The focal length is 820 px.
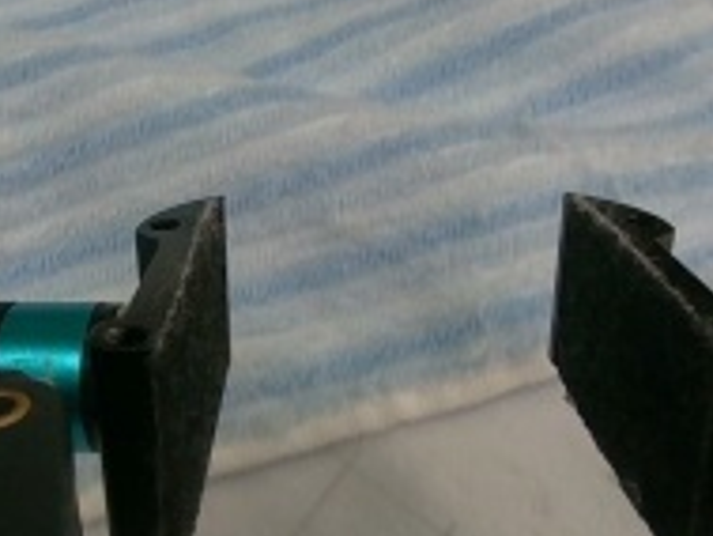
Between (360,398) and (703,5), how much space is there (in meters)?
0.15

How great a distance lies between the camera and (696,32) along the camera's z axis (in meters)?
0.22

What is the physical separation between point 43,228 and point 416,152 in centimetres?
8.1

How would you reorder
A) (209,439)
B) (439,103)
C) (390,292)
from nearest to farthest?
(209,439) < (390,292) < (439,103)

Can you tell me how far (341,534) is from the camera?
0.444 feet

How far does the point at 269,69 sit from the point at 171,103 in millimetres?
26

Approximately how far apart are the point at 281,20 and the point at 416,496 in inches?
4.83

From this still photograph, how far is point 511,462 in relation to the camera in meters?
0.15

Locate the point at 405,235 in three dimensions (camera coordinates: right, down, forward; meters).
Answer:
(0.010, -0.007, 0.170)

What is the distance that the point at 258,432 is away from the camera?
0.14m

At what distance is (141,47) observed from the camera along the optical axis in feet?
0.64

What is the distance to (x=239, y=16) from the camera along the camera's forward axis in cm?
20.4

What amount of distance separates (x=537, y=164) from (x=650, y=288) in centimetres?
10.5

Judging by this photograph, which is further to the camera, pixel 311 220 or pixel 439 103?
pixel 439 103

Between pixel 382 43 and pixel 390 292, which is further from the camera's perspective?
pixel 382 43

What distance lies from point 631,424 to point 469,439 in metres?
0.06

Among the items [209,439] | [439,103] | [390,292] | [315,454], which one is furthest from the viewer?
[439,103]

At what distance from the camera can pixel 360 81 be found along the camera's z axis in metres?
0.20

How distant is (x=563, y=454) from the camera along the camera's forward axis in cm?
14.8

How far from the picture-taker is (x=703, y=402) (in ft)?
0.25

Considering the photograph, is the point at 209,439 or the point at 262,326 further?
the point at 262,326

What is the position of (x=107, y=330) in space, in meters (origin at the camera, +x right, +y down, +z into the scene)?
(-0.022, 0.006, 0.072)

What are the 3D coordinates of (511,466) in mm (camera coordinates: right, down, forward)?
(26, 34, 145)
